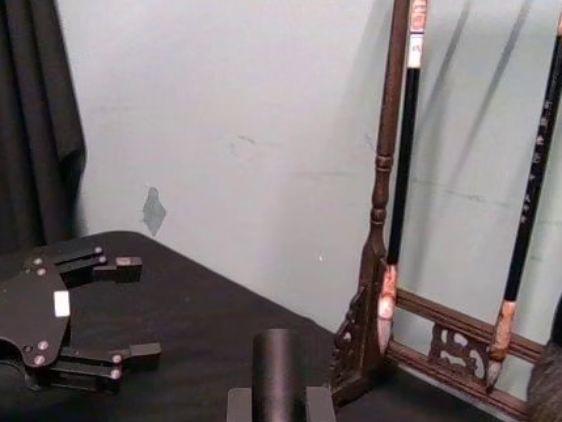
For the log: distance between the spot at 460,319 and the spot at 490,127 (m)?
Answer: 0.14 meters
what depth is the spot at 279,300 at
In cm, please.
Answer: 59 centimeters
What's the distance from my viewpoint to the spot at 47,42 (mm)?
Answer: 852 millimeters
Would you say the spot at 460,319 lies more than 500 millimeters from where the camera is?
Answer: no
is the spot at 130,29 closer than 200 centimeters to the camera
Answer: yes
